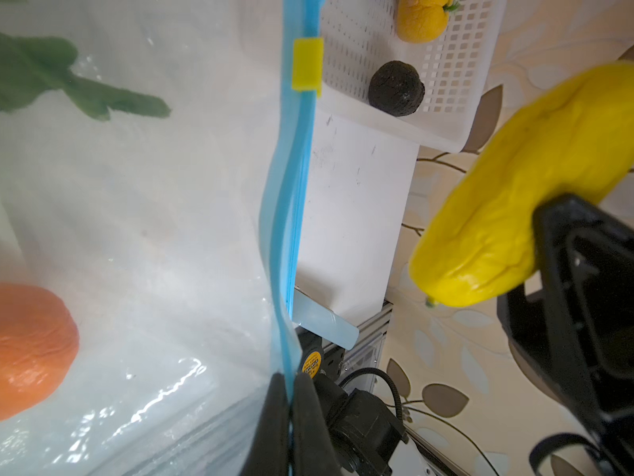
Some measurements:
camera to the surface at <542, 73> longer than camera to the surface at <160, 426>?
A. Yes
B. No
A.
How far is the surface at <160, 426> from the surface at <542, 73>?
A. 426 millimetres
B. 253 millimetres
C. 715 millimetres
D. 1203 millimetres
C.
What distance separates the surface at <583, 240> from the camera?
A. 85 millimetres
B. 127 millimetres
B.
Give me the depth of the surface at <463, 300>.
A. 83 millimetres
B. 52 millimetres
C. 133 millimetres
C.
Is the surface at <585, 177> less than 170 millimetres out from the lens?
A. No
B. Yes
B.
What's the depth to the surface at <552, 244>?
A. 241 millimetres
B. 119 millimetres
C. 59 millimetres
B.
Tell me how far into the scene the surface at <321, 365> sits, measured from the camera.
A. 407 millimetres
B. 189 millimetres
A.
